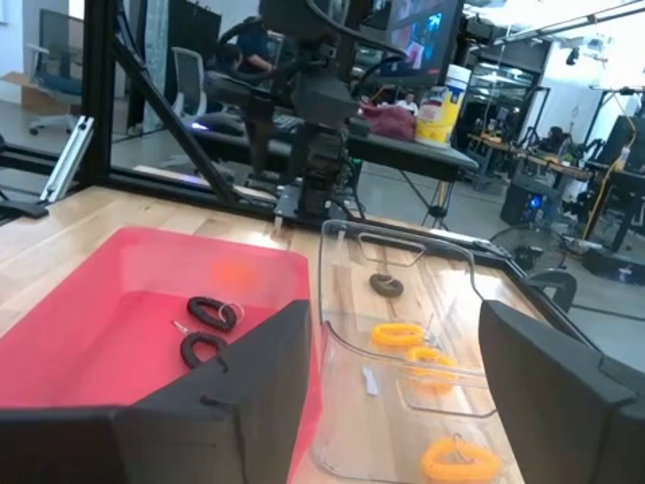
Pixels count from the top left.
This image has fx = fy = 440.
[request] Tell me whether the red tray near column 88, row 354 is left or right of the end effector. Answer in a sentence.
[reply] In the photo, the red tray is found to the left of the gripper.
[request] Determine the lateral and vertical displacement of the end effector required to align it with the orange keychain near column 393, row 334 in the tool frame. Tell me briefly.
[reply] You'd move 24 mm right and 210 mm down.
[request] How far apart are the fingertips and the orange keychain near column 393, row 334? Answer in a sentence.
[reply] The orange keychain near column 393, row 334 sits 389 mm from the gripper's fingertips.
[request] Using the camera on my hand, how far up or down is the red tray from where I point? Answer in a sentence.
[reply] Looking through the wrist camera, the vertical separation between the gripper's forward line and the red tray is 149 mm down.
